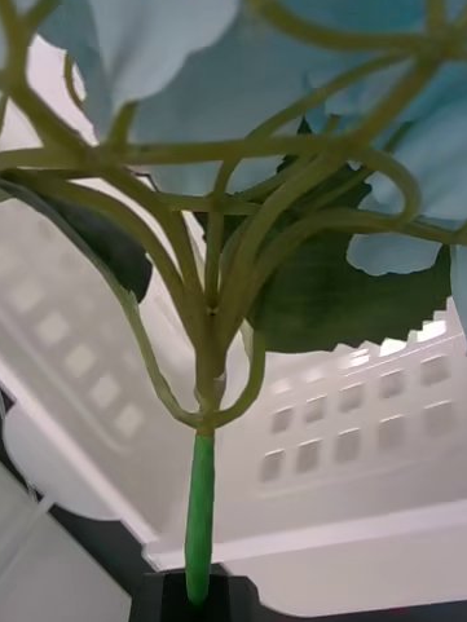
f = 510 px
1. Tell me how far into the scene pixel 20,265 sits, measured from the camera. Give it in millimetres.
299 millimetres.
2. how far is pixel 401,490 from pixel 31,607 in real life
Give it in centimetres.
Around 181.8 centimetres, point to point.
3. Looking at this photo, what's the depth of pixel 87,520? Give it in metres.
Maybe 1.899 metres.
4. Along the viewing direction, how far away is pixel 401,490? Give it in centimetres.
That's 23.6 centimetres.
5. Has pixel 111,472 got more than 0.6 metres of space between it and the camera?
no
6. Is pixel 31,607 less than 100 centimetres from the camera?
no
